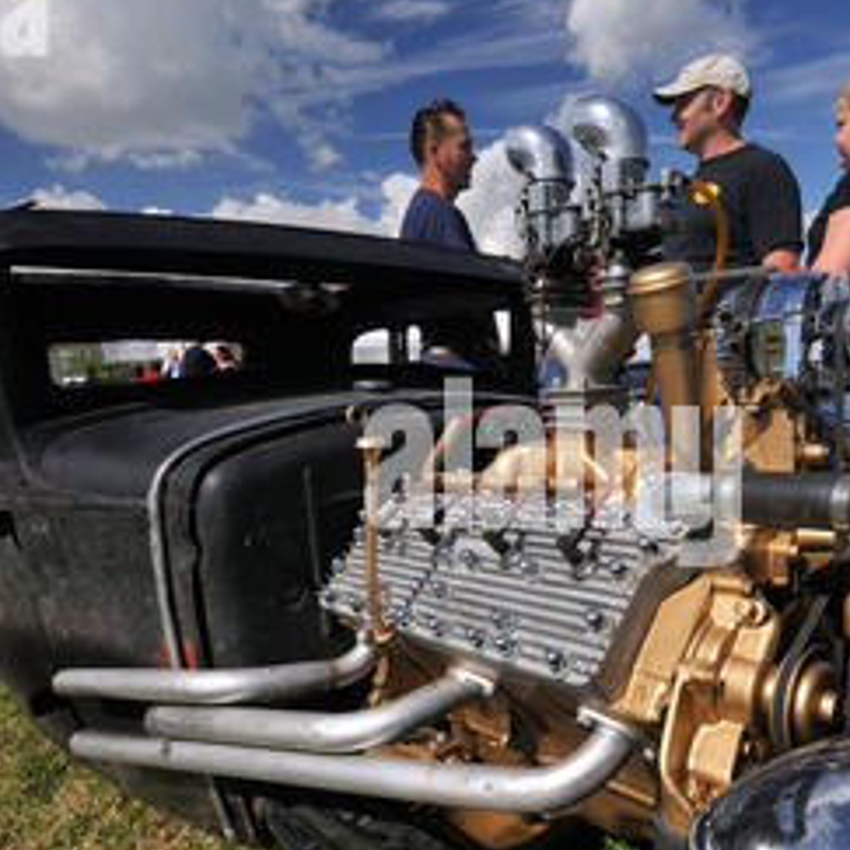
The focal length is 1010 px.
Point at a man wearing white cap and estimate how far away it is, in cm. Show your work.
Location: (729, 176)
Opposite edges: (697, 61), (757, 267)
Size in pixels = √((757 - 697)² + (267 - 61)²) = 215 px
Actual size ≈ 53.0 cm
Depth = focal length × actual size / size in pixels = 1010 × 53.0 / 215 = 249.0 cm
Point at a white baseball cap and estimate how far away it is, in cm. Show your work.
Location: (704, 78)
Opposite edges: (652, 92), (743, 71)
Size in pixels = √((743 - 652)² + (92 - 71)²) = 93 px
Actual size ≈ 23.3 cm
Depth = focal length × actual size / size in pixels = 1010 × 23.3 / 93 = 253.0 cm
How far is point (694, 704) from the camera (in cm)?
148.0
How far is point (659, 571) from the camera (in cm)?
148.8
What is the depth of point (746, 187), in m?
2.473
